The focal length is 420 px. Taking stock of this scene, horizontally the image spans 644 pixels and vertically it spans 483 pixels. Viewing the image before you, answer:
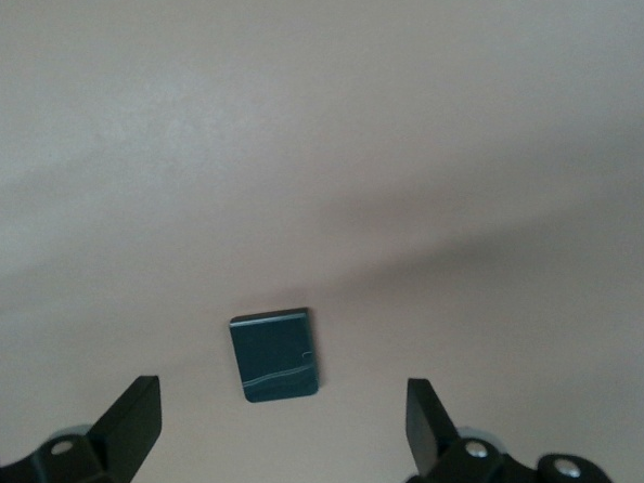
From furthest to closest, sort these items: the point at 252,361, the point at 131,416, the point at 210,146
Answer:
the point at 252,361, the point at 210,146, the point at 131,416

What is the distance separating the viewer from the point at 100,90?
356mm

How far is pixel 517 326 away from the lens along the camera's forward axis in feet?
1.299

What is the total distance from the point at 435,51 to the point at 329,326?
259 mm

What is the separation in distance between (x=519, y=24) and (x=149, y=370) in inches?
18.02

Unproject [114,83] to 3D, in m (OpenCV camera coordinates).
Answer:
(-0.179, -0.136, 0.355)

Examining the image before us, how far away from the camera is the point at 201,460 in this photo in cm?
43.5

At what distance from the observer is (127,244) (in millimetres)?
385

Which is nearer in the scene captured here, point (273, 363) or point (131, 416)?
point (131, 416)

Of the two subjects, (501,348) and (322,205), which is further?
(501,348)

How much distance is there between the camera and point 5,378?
1.372 feet

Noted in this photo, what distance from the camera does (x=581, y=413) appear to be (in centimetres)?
41.4

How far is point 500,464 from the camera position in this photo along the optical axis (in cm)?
10.1

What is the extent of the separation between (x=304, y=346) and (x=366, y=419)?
0.108 m

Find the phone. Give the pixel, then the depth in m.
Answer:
(274, 354), 0.390 m

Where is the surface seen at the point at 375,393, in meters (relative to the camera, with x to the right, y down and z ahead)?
(0.053, 0.150, 0.414)

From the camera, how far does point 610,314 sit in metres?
0.392

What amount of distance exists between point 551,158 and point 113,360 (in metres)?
0.449
